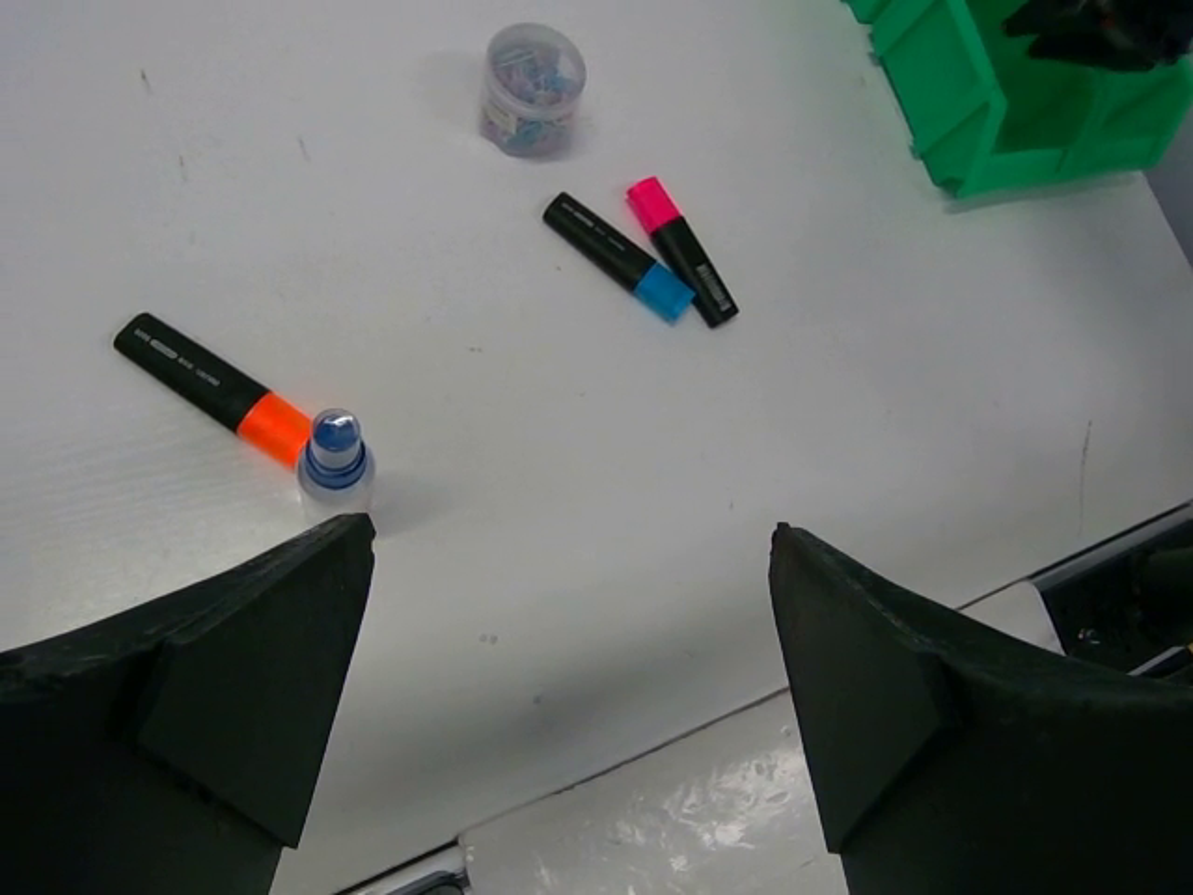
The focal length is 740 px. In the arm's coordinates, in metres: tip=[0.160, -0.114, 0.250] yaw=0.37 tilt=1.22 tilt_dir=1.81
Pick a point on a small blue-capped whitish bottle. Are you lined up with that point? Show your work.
Small blue-capped whitish bottle: at (338, 470)
Where the gripper would land if lowered vertically: (425, 626)
Error right in the picture: about -0.048 m
Error up in the picture: about 0.045 m
Picture right, in the arm's axes = (cos(yaw), sin(yaw)) = (cos(0.37), sin(0.37)) = (0.932, 0.362)
Picture up, in the arm's axes = (-sin(yaw), cos(yaw)) = (-0.362, 0.932)
Move = error right * picture right + error up * picture up = -0.048 * (0.932, 0.362) + 0.045 * (-0.362, 0.932) = (-0.061, 0.025) m
New position = tip + move = (0.160, -0.114) + (-0.061, 0.025) = (0.099, -0.089) m
Length of the move = sqrt((-0.061)^2 + 0.025^2) = 0.066 m
Lined up (within 0.02 m)? 0.066 >= 0.02, so no
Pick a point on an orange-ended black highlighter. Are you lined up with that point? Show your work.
Orange-ended black highlighter: at (230, 396)
Where the gripper would land if lowered vertically: (425, 626)
Error right in the picture: about -0.104 m
Error up in the picture: about 0.103 m
Picture right, in the arm's axes = (cos(yaw), sin(yaw)) = (cos(0.37), sin(0.37)) = (0.932, 0.362)
Picture up, in the arm's axes = (-sin(yaw), cos(yaw)) = (-0.362, 0.932)
Move = error right * picture right + error up * picture up = -0.104 * (0.932, 0.362) + 0.103 * (-0.362, 0.932) = (-0.134, 0.058) m
New position = tip + move = (0.160, -0.114) + (-0.134, 0.058) = (0.026, -0.056) m
Length of the move = sqrt((-0.134)^2 + 0.058^2) = 0.146 m
Lined up (within 0.02 m)? 0.146 >= 0.02, so no
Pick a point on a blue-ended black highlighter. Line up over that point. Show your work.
Blue-ended black highlighter: at (660, 289)
Where the gripper would land if lowered vertically: (425, 626)
Error right in the picture: about 0.123 m
Error up in the picture: about 0.204 m
Picture right, in the arm's axes = (cos(yaw), sin(yaw)) = (cos(0.37), sin(0.37)) = (0.932, 0.362)
Picture up, in the arm's axes = (-sin(yaw), cos(yaw)) = (-0.362, 0.932)
Move = error right * picture right + error up * picture up = 0.123 * (0.932, 0.362) + 0.204 * (-0.362, 0.932) = (0.041, 0.235) m
New position = tip + move = (0.160, -0.114) + (0.041, 0.235) = (0.201, 0.121) m
Length of the move = sqrt(0.041^2 + 0.235^2) = 0.239 m
Lined up already (within 0.02 m)? 0.239 >= 0.02, so no
